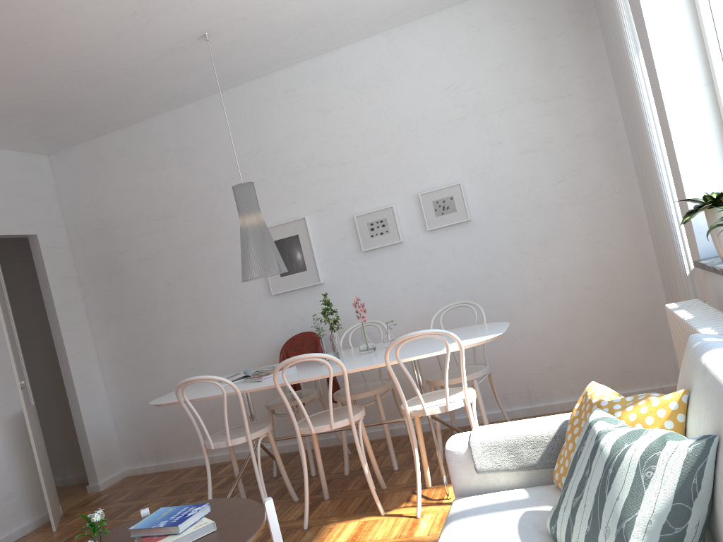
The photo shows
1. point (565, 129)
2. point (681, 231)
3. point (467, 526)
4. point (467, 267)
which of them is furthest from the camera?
point (467, 267)

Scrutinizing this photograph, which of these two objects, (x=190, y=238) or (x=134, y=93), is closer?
(x=134, y=93)

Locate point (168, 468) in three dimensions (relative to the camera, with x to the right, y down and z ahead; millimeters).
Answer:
(-1657, 1599, 5371)

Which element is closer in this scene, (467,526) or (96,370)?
(467,526)

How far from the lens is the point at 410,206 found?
14.9 feet

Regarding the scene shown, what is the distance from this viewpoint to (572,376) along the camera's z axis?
430cm

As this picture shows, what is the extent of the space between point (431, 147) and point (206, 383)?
7.47 ft

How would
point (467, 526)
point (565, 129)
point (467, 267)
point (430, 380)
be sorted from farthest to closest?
point (467, 267) > point (565, 129) > point (430, 380) > point (467, 526)

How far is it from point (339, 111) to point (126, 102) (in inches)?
62.8

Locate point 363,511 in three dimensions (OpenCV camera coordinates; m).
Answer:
(0.01, 1.24, 3.38)

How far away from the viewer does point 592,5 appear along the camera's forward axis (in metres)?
4.07

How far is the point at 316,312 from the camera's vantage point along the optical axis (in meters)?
4.84

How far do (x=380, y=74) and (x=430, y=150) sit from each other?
2.19 ft

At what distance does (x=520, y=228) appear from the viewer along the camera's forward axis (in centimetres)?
433

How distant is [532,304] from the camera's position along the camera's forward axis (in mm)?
4346

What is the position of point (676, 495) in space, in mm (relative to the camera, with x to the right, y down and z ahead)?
(649, 440, 1291)

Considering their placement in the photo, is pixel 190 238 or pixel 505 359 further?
pixel 190 238

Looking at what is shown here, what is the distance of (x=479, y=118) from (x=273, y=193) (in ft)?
5.42

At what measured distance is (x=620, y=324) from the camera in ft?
13.7

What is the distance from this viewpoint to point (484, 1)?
4.27 m

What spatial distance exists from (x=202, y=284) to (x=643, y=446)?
4.22 meters

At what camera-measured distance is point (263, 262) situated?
374 cm

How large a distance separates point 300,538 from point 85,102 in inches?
131
